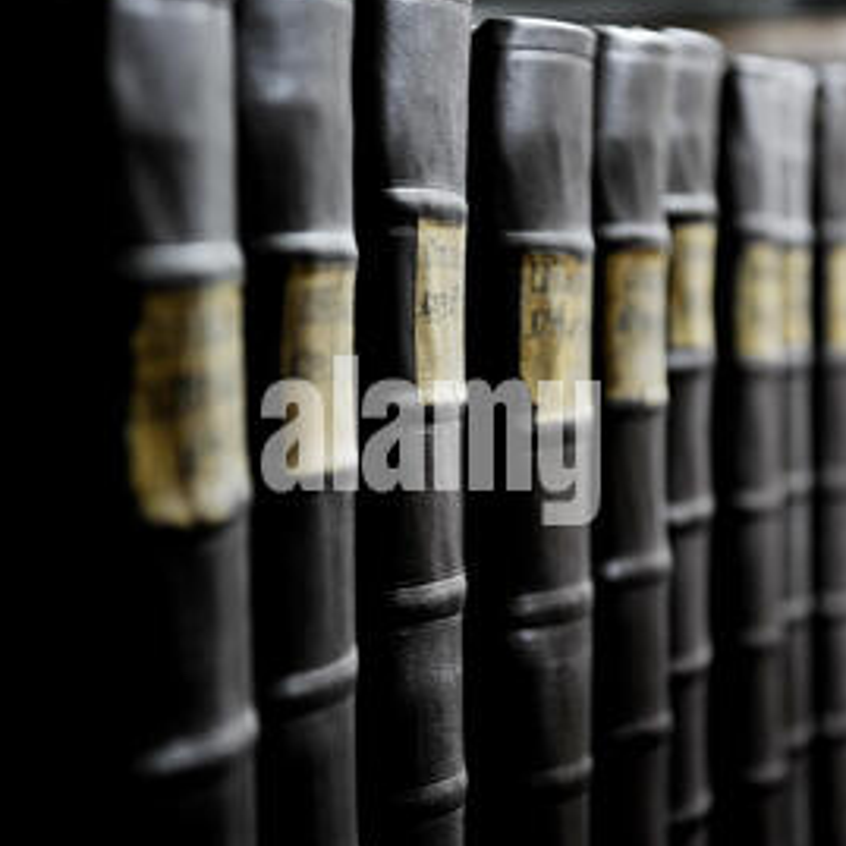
(1) What's farther from the viewpoint: the aged paper label located at (190,407) or the black leather book located at (533,511)? Use a full sentence.
Solution: Of the aged paper label located at (190,407) and the black leather book located at (533,511), the more remote from the camera is the black leather book.
(2) how big is the aged paper label located at (190,407) lengthwise
Measure in cm. Use a full sentence.
Solution: Lengthwise, the aged paper label located at (190,407) comes in at around 5.4 centimetres.
(3) dist the black leather book located at (533,511) to the aged paper label located at (190,407) in cm? Use a full sentence.
Solution: The vector from the black leather book located at (533,511) to the aged paper label located at (190,407) has a length of 17.0 centimetres.
